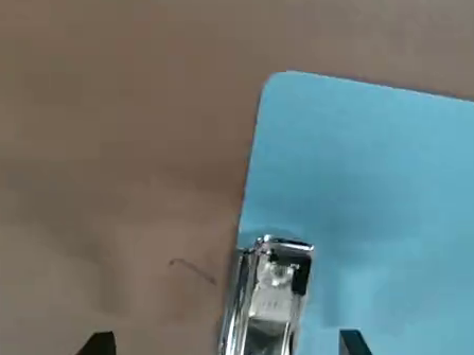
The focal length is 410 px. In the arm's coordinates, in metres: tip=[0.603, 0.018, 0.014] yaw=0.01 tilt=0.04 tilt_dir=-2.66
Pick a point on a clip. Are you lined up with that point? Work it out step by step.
Clip: at (268, 335)
Spot straight below the gripper: (232, 329)
Error right in the picture ≈ 0.014 m
Error up in the picture ≈ -0.002 m
Picture right, in the arm's axes = (cos(yaw), sin(yaw)) = (cos(0.01), sin(0.01)) = (1.000, 0.010)
Picture up, in the arm's axes = (-sin(yaw), cos(yaw)) = (-0.010, 1.000)
Move = error right × picture right + error up × picture up = 0.014 × (1.000, 0.010) + (-0.002) × (-0.010, 1.000) = (0.014, -0.002) m
New position = tip + move = (0.603, 0.018) + (0.014, -0.002) = (0.617, 0.016) m
Length of the move = √(0.014² + (-0.002)²) = 0.014 m
Lined up (within 0.02 m)? 0.014 < 0.02, so yes
